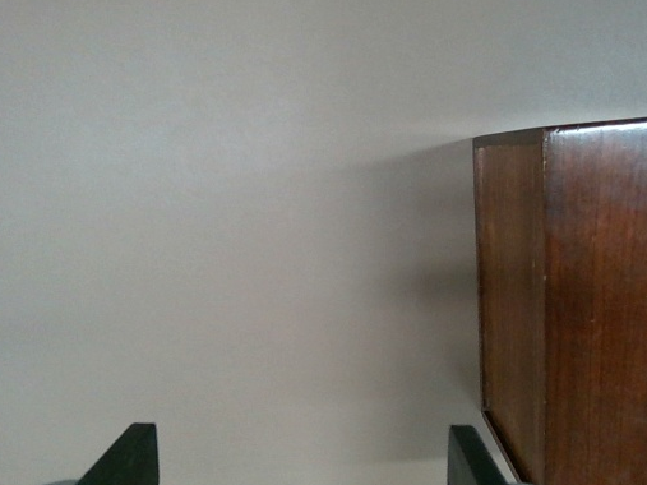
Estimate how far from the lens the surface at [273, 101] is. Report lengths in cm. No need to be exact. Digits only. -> 57
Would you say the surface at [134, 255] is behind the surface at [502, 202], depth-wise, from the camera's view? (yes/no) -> yes
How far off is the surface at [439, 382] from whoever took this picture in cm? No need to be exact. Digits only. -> 62
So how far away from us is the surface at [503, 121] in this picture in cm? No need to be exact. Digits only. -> 56
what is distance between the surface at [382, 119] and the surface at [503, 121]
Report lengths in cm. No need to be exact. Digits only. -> 14
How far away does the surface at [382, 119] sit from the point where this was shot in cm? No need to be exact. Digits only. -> 57
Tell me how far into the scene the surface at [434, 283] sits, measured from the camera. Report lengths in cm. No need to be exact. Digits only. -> 60
